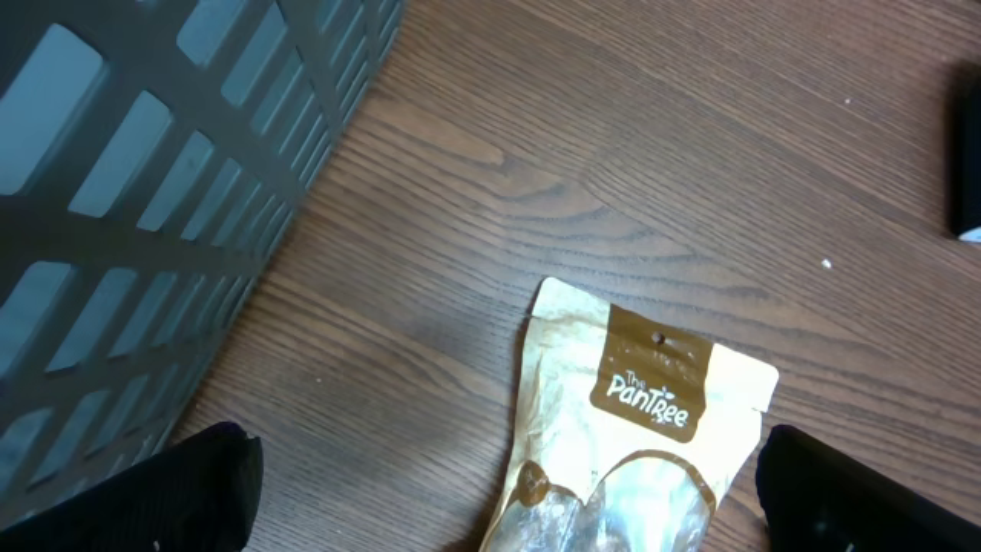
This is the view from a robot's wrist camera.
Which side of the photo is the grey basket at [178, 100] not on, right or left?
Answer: Right
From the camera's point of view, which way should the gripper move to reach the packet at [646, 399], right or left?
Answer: Right
